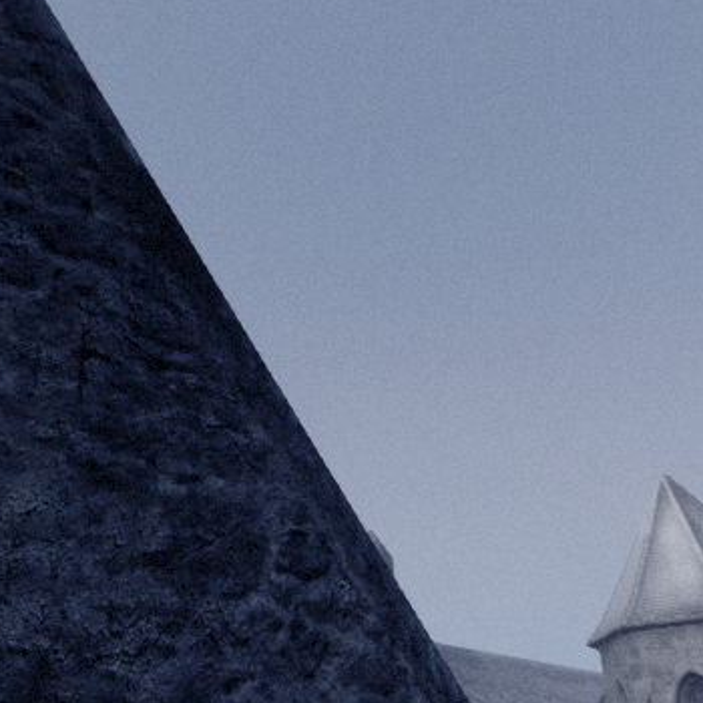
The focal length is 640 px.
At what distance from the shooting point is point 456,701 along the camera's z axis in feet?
10.3

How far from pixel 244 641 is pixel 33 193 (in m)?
1.77

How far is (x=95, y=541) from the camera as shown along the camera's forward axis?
2125 mm

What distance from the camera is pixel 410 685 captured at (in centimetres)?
289

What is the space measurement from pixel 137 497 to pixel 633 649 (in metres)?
19.3

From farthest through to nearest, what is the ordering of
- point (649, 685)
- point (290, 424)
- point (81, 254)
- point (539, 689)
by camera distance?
point (539, 689), point (649, 685), point (290, 424), point (81, 254)

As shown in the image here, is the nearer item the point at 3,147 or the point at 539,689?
the point at 3,147

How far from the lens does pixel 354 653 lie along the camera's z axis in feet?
8.93

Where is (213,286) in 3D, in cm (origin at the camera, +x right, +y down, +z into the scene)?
(-62, -32, 297)

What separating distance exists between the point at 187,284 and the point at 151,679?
1.44m

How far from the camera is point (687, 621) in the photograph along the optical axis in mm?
17186

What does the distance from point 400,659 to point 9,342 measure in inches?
79.8

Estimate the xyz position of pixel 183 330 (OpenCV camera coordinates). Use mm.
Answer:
(-675, -103, 2658)

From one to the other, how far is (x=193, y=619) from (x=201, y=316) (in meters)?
1.15

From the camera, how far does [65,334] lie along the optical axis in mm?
2280

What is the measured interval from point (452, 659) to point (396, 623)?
31236mm

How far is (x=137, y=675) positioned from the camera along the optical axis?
2.09 m

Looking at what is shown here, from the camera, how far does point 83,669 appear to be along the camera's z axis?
1983 millimetres

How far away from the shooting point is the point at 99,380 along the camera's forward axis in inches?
91.2

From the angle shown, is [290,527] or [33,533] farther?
[290,527]

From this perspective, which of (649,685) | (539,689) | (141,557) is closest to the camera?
(141,557)

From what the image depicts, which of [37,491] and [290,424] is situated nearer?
[37,491]

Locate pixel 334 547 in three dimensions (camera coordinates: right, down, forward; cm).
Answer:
(-6, 81, 284)
